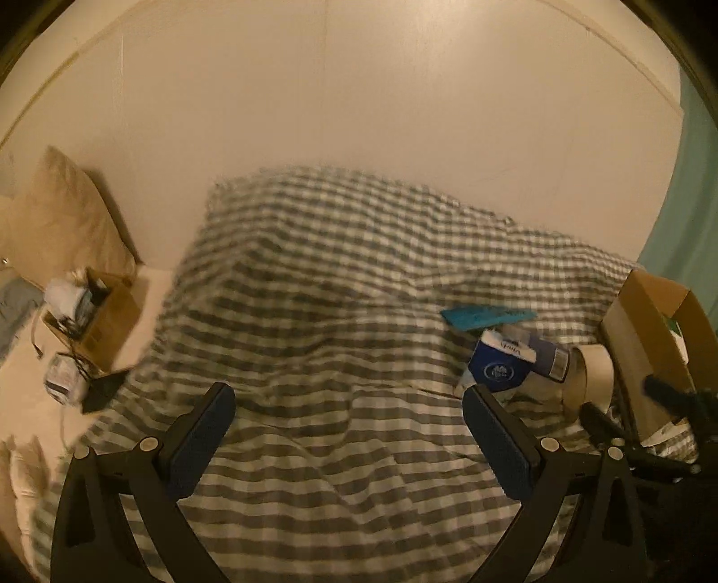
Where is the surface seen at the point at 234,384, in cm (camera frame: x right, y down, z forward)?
(-9.8, 6.3, 20.6)

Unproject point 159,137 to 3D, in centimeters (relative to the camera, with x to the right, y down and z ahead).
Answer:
(-34.3, -30.0, 32.7)

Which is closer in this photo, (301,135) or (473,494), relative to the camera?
(473,494)

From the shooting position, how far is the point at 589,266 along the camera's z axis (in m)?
0.32

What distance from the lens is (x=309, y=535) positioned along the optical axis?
0.12 meters

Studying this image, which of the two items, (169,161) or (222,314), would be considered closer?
(222,314)

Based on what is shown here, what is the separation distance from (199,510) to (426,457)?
162 millimetres

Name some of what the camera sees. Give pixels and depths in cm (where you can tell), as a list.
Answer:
- blue carton (498, 363): 20.1 cm
- white wall (359, 90): 28.9 cm
- beige cushion (67, 215)
- cardboard box (637, 341)

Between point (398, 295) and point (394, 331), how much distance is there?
1.72 inches

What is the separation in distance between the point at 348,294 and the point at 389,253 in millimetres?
77

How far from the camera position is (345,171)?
0.34 meters

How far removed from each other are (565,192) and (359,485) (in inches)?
19.93

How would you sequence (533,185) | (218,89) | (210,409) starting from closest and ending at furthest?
(210,409) → (218,89) → (533,185)

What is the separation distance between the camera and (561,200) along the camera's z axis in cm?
34.9

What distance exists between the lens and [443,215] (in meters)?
0.35

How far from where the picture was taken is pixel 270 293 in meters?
0.26

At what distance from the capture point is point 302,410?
0.21m

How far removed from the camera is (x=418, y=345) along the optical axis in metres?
0.27
